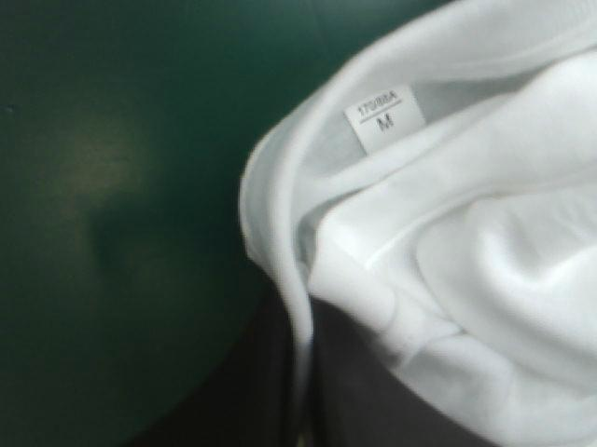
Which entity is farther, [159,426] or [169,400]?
[169,400]

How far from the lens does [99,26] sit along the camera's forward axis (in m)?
0.095

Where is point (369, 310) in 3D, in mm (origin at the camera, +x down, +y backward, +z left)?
(25, -104, -17)

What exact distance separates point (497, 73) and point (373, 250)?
0.157 feet

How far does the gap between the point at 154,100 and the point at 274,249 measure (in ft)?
0.135

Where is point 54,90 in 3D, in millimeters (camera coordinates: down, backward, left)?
(-23, -99, 51)

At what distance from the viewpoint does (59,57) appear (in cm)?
9.7

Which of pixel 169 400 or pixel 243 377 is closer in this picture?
pixel 243 377

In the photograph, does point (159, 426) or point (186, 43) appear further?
point (186, 43)

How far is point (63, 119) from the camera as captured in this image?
101 mm

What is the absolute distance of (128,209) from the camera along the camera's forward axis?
0.108 meters

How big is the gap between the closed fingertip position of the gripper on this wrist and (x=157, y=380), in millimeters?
42

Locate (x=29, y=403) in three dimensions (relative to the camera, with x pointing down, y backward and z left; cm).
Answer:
(5.5, -12.6, 7.2)

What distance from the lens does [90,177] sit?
10.5 centimetres

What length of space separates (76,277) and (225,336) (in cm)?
3.9

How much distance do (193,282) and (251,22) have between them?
0.062 meters

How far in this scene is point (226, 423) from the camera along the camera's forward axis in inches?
2.51

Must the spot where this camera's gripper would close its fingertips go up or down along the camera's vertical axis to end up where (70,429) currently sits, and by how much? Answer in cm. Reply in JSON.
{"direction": "down", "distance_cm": 3.2}

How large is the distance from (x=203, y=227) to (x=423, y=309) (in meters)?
0.056

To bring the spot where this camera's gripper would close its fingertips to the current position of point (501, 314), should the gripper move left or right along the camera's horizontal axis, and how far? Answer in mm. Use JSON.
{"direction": "right", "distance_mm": 47}

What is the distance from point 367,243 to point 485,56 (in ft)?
0.158

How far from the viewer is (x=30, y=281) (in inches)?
4.48

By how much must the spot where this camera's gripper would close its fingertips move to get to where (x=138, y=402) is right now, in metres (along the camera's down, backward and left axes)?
(0.024, -0.006, 0.044)

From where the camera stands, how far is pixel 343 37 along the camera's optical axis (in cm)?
9.5

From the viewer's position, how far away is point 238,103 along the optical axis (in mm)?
99
